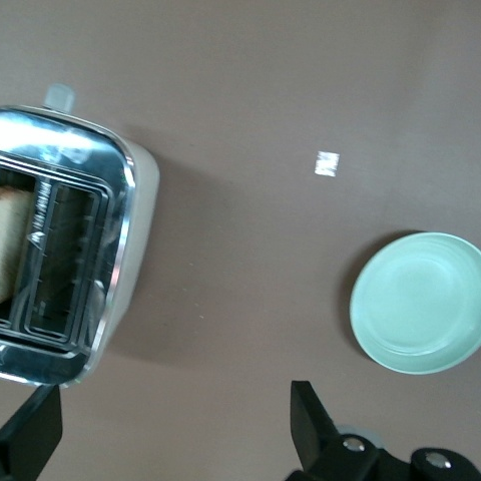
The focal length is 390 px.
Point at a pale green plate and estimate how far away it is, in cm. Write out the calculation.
Location: (425, 298)
Opposite edges: (371, 357), (478, 249)
Apparent size = √((478 − 371)² + (357 − 249)²) = 152 px
Real size ≈ 19.9 cm
Distance from the camera = focal length × real size / apparent size = 390 × 19.9 / 152 = 51.1 cm
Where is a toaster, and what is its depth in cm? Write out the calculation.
Location: (91, 179)
Opposite edges: (9, 379), (72, 116)
Apparent size = √((72 − 9)² + (379 − 116)²) = 270 px
Real size ≈ 24.5 cm
Distance from the camera = focal length × real size / apparent size = 390 × 24.5 / 270 = 35.4 cm
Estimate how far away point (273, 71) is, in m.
0.48
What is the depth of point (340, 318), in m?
0.54
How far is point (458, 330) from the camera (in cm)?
53.6
